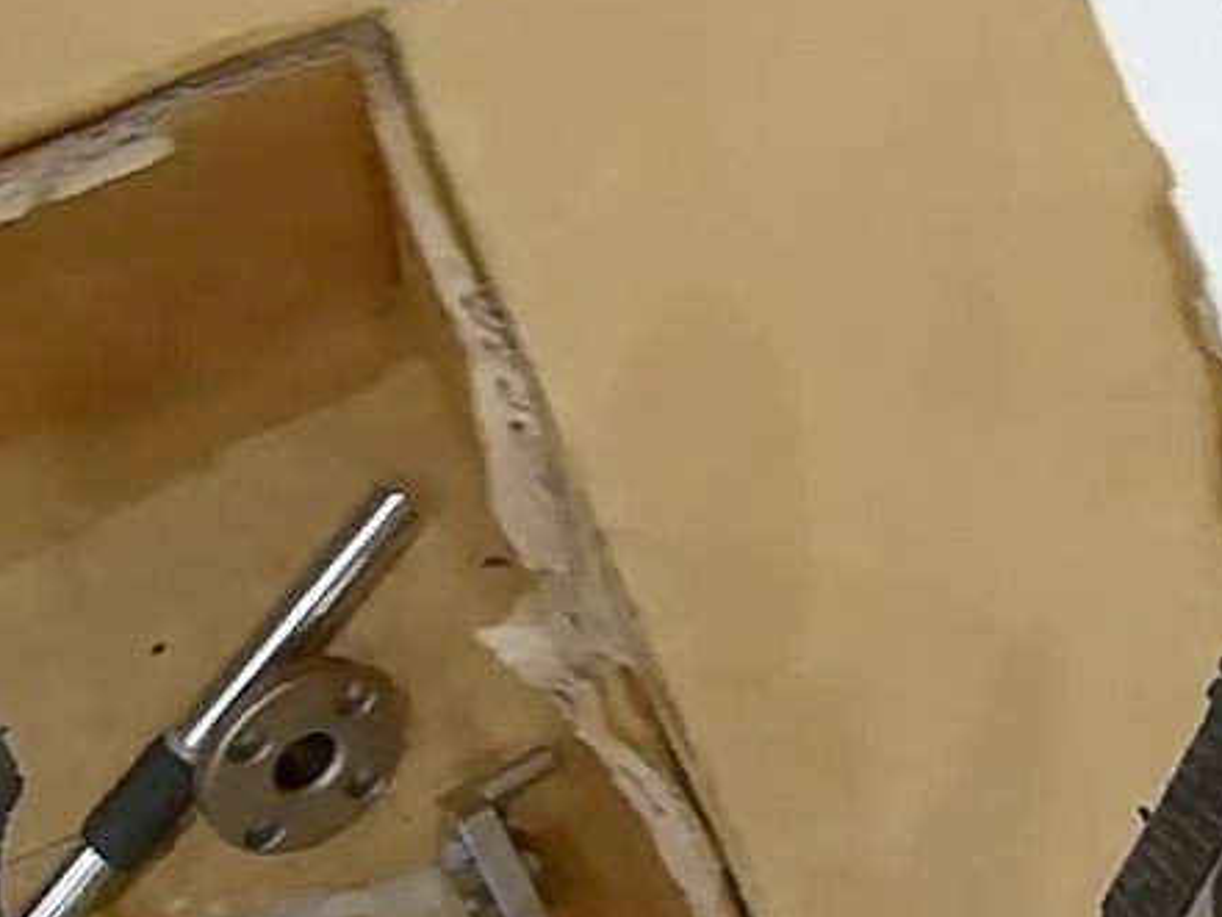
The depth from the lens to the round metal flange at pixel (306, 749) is 355 mm.
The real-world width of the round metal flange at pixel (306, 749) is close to 57 mm.
